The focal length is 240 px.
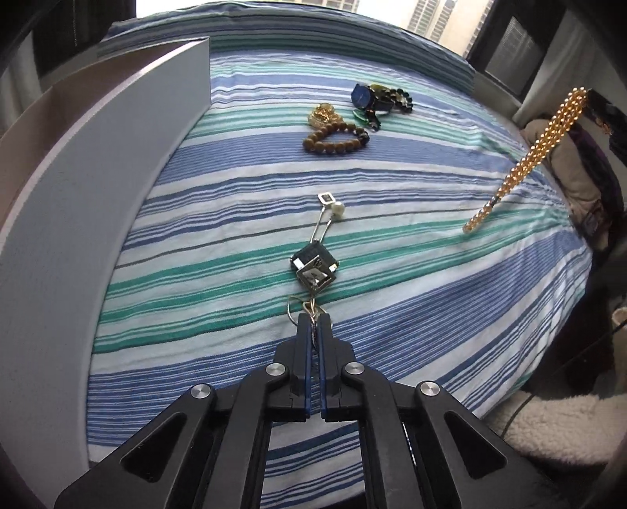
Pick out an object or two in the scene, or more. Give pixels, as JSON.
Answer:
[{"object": "fleecy white cloth", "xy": [549, 427]}]

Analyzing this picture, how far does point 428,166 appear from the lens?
0.266m

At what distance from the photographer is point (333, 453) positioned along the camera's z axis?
0.112 metres

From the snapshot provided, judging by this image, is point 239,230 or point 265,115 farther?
point 265,115

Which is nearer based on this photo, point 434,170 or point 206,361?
point 206,361

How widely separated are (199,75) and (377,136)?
0.755ft

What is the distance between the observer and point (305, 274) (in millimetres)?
158

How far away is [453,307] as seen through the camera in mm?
177

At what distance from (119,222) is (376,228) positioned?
208mm

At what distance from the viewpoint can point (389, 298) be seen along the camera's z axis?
0.169 meters

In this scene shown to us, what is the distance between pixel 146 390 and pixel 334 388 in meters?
0.121

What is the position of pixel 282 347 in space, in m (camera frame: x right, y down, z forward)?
(-0.012, 0.037, 0.097)

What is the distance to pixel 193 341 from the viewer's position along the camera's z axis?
131mm

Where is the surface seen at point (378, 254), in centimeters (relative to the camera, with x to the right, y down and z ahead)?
(5.3, -0.4, 18.6)

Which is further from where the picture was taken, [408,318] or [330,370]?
[408,318]

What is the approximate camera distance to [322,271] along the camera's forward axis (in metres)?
0.160

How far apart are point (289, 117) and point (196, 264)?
0.695 ft

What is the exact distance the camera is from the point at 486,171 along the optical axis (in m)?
0.311
